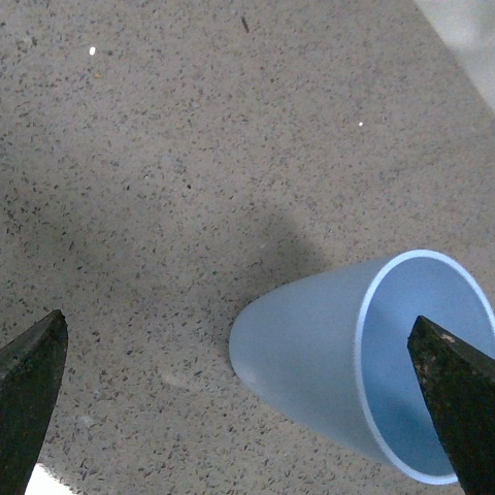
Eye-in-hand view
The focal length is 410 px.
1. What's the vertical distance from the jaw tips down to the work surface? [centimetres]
10.9 cm
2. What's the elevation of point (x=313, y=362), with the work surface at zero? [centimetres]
8.3 cm
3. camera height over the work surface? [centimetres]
19.8 cm
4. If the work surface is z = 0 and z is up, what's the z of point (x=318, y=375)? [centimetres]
8.5 cm
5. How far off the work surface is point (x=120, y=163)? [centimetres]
0.0 cm
